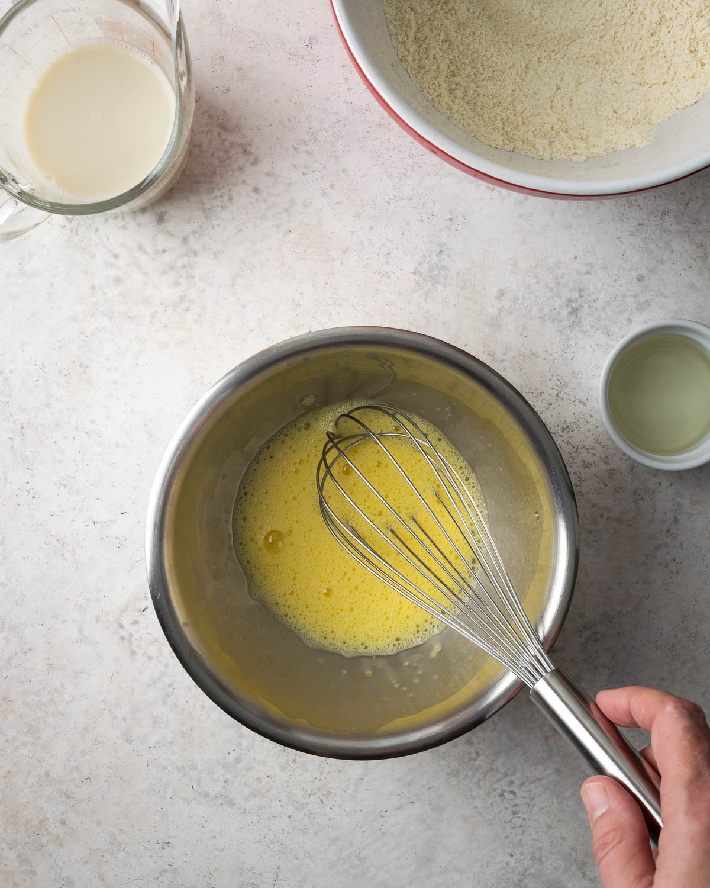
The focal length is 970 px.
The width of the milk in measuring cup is 8.9 centimeters.
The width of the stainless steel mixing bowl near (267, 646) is 20.6 centimeters.
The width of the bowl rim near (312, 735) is 19.8 centimeters.
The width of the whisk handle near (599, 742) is 1.9 centimeters.
